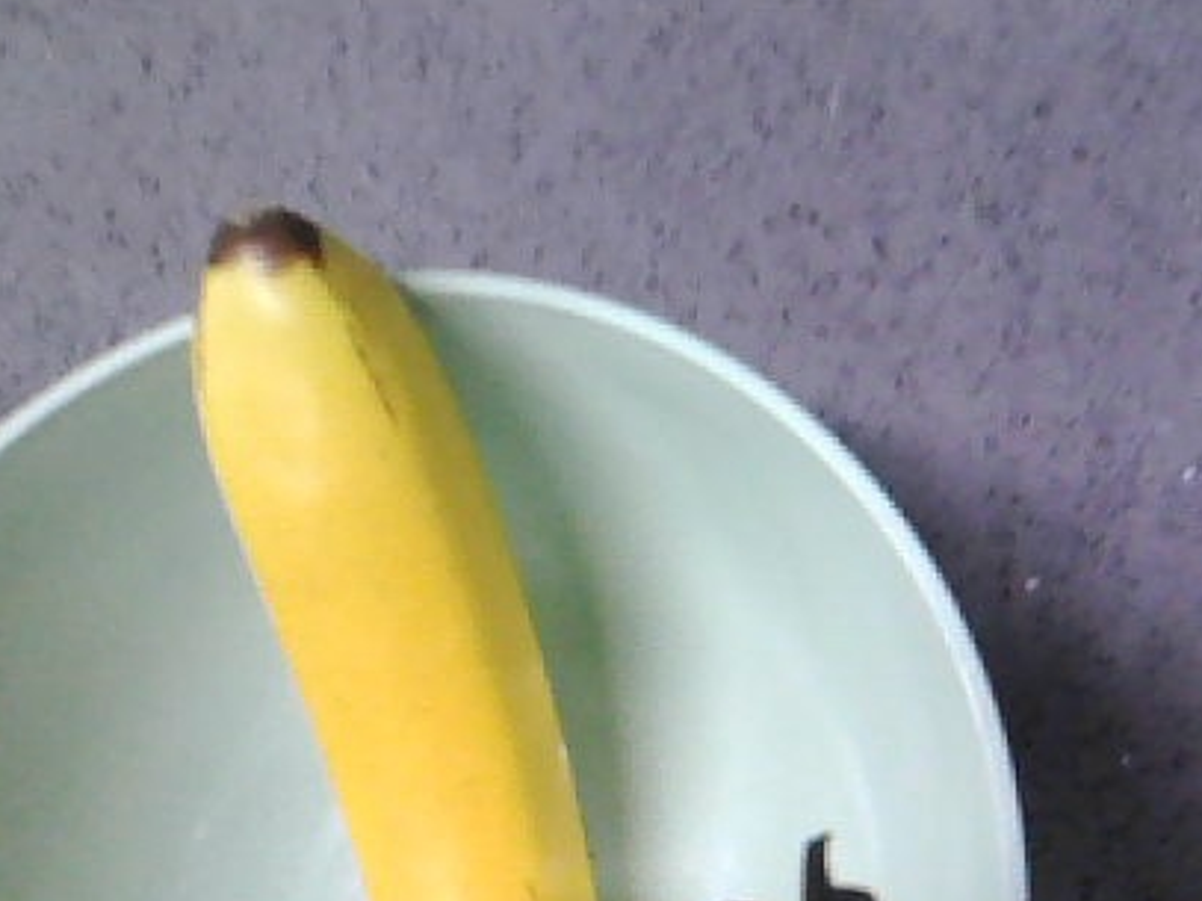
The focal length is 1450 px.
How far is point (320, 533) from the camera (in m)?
0.224
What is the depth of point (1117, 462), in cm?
32.1
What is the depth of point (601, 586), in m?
0.292
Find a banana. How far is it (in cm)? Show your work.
Pixel: (341, 444)
Endpoints: (322, 752), (547, 688)
Apparent span = √((547 − 322)² + (752 − 688)²) = 234 px
Physical span ≈ 3.8 cm
Depth = focal length × physical span / apparent span = 1450 × 3.8 / 234 = 23.5 cm
